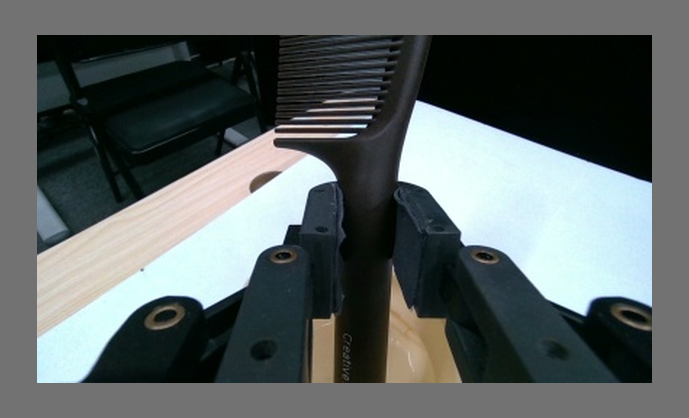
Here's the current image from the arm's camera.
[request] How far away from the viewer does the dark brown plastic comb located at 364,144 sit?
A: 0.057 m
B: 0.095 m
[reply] B
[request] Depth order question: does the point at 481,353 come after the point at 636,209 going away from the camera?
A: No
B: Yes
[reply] A
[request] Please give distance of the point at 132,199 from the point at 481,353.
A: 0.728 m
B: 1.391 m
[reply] B
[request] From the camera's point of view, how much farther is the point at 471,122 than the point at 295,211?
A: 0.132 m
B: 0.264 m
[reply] A
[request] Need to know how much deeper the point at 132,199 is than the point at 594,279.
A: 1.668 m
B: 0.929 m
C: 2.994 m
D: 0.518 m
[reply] B
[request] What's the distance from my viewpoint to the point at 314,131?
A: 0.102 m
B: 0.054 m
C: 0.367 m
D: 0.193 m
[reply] A
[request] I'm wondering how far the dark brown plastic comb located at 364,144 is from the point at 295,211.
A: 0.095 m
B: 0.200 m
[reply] B
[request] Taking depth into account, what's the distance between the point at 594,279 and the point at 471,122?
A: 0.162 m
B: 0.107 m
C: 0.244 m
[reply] C
